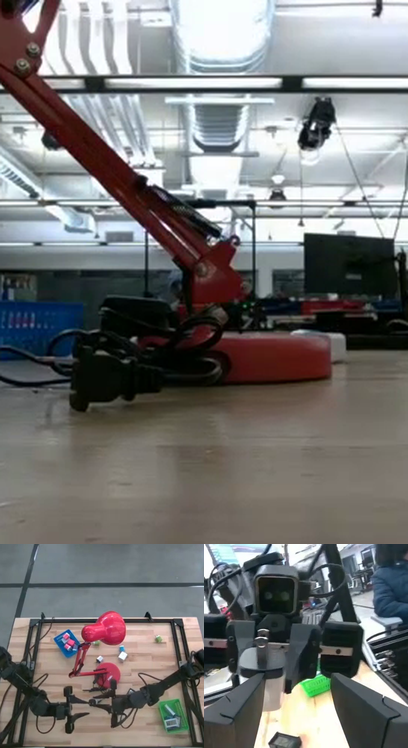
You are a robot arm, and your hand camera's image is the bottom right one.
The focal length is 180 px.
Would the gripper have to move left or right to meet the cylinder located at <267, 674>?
I'm going with left.

